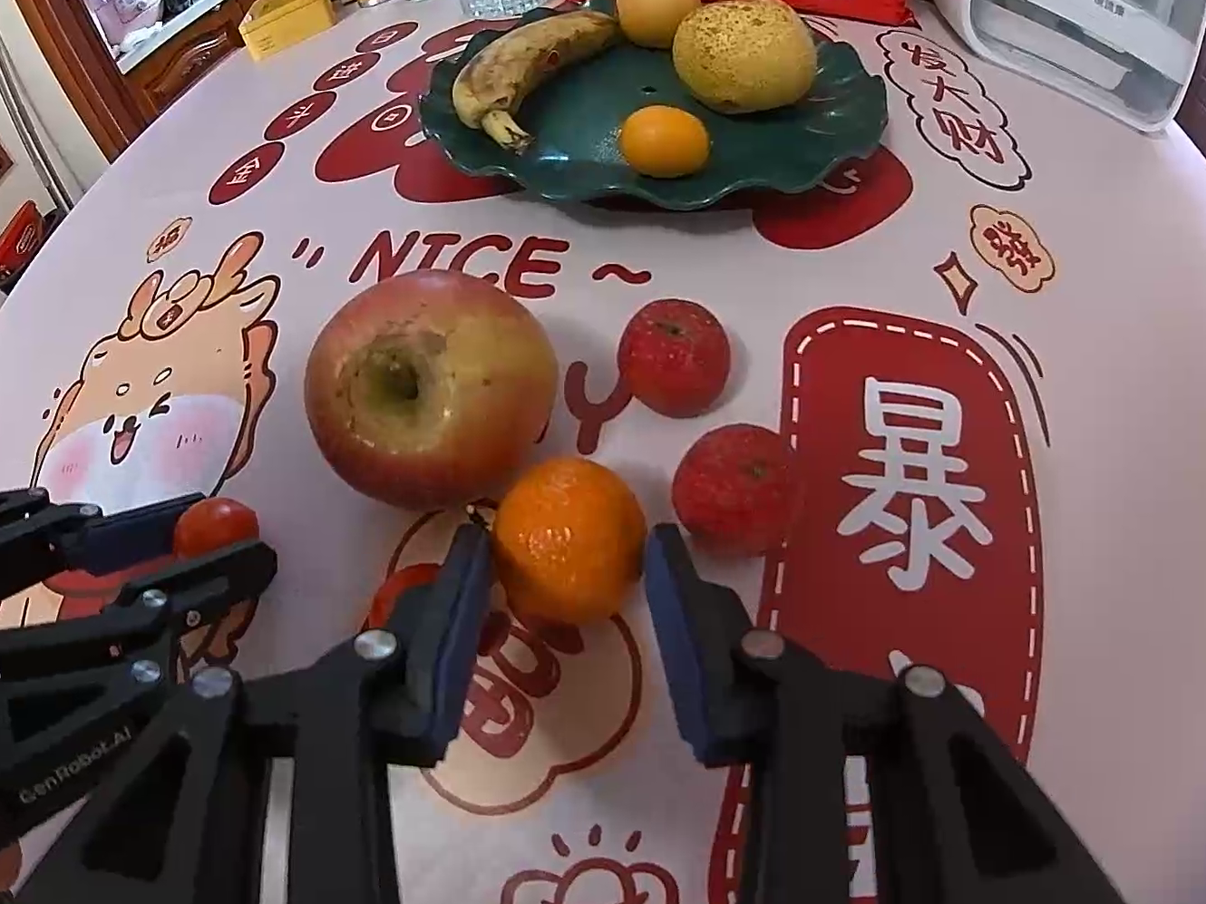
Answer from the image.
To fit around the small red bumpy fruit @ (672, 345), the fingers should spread 0.032 metres.
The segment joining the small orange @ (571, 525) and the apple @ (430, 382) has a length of 0.044 metres.
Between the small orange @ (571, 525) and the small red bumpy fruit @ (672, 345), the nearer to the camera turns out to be the small orange.
